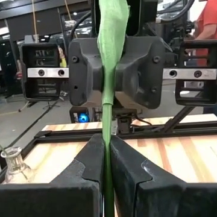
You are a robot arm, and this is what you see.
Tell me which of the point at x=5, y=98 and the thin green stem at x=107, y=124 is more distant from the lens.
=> the point at x=5, y=98
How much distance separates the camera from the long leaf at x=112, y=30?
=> 12 cm
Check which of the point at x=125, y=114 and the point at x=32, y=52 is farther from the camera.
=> the point at x=125, y=114
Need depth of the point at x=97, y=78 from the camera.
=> 11 cm
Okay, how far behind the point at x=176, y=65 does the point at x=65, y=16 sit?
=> 463 cm
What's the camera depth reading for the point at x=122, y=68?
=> 11 cm
